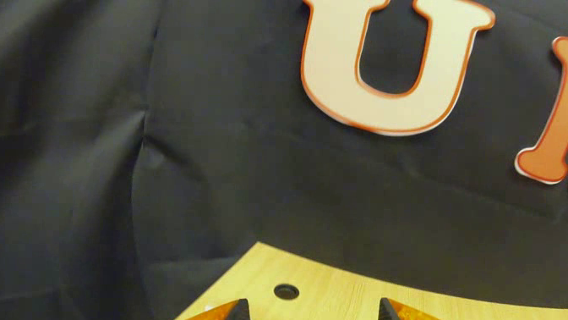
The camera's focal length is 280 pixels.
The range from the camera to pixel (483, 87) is 0.26 m.
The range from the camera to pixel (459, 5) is 0.23 m.
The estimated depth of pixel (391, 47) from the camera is 0.30 m.
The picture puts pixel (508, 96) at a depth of 0.25 m.
